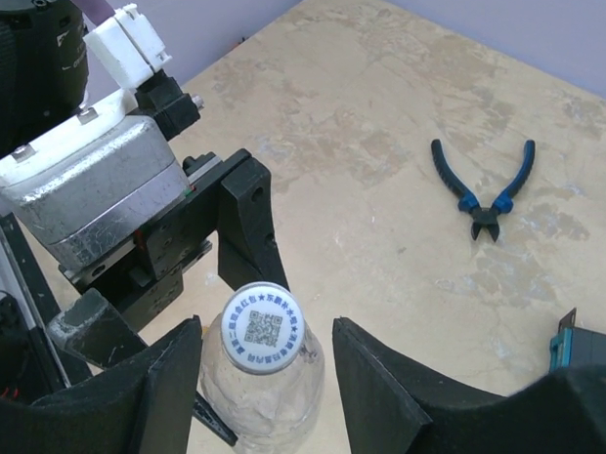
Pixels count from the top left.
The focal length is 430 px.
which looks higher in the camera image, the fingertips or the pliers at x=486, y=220 the pliers at x=486, y=220
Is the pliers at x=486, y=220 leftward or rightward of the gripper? right
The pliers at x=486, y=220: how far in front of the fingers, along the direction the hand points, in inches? 10.4 in
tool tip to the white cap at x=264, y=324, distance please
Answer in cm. 0.2 cm
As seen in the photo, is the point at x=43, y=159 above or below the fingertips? above
